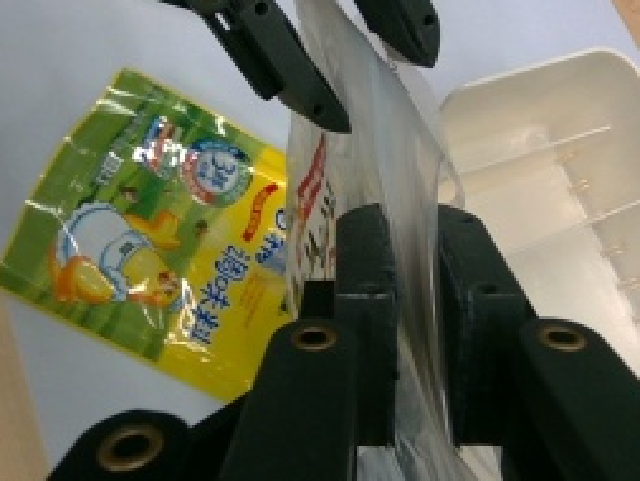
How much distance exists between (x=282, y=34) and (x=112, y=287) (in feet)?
0.733

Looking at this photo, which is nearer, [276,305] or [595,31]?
[276,305]

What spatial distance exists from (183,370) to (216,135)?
13.8cm

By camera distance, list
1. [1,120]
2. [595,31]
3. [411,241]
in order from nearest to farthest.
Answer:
[411,241] → [1,120] → [595,31]

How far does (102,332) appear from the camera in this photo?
312mm

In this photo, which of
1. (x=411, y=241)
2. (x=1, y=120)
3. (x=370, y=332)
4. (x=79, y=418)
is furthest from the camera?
(x=1, y=120)

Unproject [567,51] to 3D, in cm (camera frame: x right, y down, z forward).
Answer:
(20.0, -15.2, 42.2)

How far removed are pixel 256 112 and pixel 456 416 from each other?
313 millimetres

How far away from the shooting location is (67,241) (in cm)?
30.5

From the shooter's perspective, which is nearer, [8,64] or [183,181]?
[183,181]

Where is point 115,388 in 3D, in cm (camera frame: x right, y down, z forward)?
(-11.1, 8.1, 31.1)

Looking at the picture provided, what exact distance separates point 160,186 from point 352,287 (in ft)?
0.838

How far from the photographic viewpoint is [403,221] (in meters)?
0.103

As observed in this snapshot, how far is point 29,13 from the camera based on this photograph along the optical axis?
1.173 feet

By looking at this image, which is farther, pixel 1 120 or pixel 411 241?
pixel 1 120

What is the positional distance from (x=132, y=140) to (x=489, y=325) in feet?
0.926

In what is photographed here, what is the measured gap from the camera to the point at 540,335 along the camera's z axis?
0.068 m

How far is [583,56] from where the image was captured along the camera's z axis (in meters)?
0.310

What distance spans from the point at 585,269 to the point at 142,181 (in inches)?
11.59

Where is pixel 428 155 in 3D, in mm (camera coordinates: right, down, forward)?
(23, -18, 115)

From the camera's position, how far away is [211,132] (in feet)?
1.088

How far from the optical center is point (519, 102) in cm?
33.8

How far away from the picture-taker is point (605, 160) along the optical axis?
1.145ft
